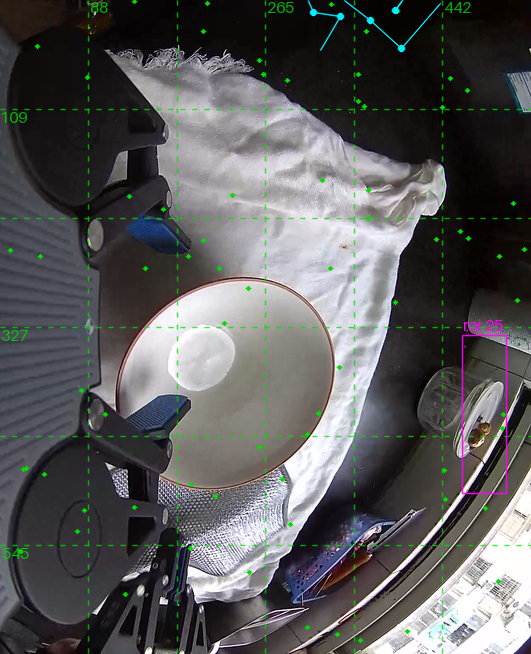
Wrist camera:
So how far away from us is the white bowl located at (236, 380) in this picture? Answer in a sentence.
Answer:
The camera is separated from the white bowl located at (236, 380) by 7.6 in.
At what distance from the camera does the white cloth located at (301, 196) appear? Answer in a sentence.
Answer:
The camera depth at the white cloth located at (301, 196) is 7.4 in.
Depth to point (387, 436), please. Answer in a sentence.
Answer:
Point (387, 436) lies at roughly 13.2 in from the camera.
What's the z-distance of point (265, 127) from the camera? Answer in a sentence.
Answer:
The depth of point (265, 127) is 6.6 in.
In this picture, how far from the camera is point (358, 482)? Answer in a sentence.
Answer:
Point (358, 482) appears at a camera distance of 13.3 in.
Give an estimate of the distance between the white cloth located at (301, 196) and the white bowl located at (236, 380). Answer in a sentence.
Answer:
A straight line from the white cloth located at (301, 196) to the white bowl located at (236, 380) would be 5.0 in long.
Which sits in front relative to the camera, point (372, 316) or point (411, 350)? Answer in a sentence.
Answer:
In the depth comparison of point (372, 316) and point (411, 350), the closer one is point (372, 316).
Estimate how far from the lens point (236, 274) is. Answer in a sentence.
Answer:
The image puts point (236, 274) at a depth of 7.7 in.
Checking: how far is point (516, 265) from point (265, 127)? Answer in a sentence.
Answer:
Point (516, 265) and point (265, 127) sit about 16.6 in from each other.
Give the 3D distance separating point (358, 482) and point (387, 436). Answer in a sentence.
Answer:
In the real scene, point (358, 482) and point (387, 436) are separated by 2.8 in, point to point.
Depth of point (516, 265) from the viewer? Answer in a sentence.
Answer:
The estimated depth of point (516, 265) from the camera is 13.1 in.
